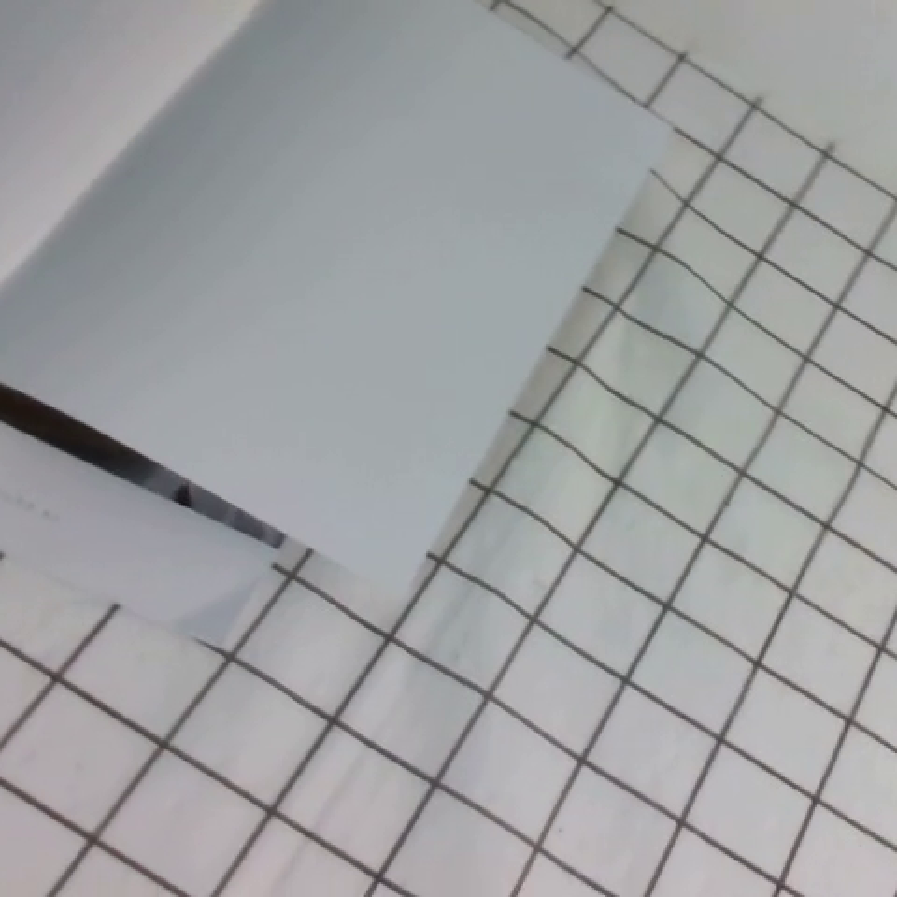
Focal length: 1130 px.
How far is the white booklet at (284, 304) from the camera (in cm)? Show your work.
Physical size ~ 19.6 cm
Endpoints: (89, 190), (496, 428)
Size in pixels = sqrt((496 - 89)**2 + (428 - 190)**2) = 471 px
Distance from the camera = focal length * physical size / size in pixels = 1130 * 19.6 / 471 = 47.0 cm
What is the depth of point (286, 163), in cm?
50.6
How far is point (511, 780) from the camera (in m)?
0.451
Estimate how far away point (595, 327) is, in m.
0.538
